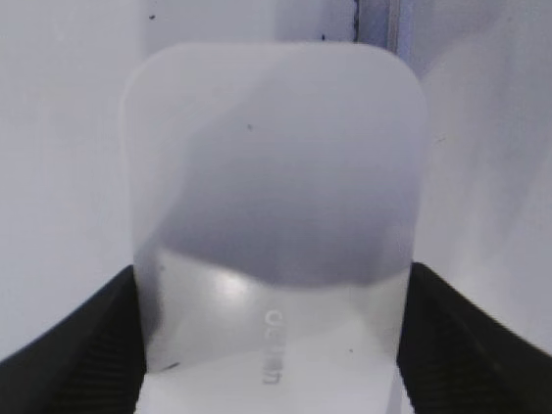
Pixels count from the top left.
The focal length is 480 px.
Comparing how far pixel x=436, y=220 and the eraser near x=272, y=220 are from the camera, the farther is pixel x=436, y=220.
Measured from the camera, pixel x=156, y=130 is 3.7 in away.
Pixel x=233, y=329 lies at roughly 4.2 in from the camera.
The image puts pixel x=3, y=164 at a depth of 6.7 in.
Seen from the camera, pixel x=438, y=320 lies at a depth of 3.8 in.
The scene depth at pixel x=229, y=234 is 3.9 in.
